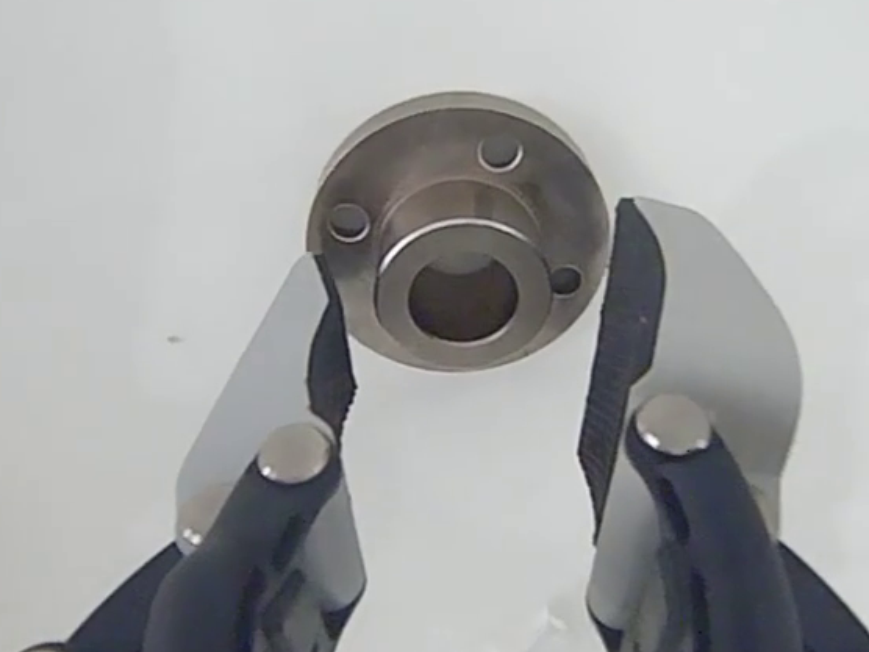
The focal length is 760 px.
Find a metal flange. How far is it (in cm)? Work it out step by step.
Pixel: (460, 224)
Opposite edges: (397, 106), (521, 355)
Apparent size = √((521 - 397)² + (355 - 106)²) = 278 px
Actual size ≈ 4.8 cm
Distance from the camera = focal length × actual size / apparent size = 760 × 4.8 / 278 = 13.1 cm
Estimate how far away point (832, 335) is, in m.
0.16
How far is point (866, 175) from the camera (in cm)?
14.2
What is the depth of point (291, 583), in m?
0.08
